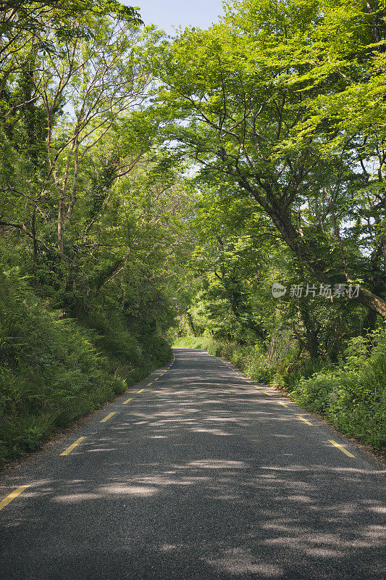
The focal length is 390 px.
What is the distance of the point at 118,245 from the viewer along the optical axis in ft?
49.3

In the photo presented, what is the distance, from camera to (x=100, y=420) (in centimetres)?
832

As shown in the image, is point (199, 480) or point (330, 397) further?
point (330, 397)

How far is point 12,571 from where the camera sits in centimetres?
299

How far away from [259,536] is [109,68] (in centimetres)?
1511

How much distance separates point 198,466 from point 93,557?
232 cm

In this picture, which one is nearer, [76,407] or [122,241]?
[76,407]

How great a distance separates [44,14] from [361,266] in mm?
10866

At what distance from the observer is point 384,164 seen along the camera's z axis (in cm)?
1243

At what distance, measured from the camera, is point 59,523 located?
147 inches

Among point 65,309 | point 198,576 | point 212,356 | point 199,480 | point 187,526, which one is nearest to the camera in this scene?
point 198,576

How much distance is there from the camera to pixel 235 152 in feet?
44.5

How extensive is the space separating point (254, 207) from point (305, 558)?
42.0 ft

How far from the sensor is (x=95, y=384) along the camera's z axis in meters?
11.0

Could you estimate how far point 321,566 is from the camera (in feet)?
10.00

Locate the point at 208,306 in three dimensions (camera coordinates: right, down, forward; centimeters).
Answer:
(129, 132, 3130)

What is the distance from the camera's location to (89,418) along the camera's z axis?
8625 mm

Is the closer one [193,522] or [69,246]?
[193,522]

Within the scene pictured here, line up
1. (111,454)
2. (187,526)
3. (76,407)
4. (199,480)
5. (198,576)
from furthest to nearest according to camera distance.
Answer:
(76,407) > (111,454) > (199,480) > (187,526) > (198,576)

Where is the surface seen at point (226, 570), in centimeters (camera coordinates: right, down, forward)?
(26, 218, 299)

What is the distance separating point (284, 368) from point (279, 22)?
11.0 metres

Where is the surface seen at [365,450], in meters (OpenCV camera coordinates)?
(2.83, 2.63, 6.32)

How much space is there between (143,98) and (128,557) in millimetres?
15408
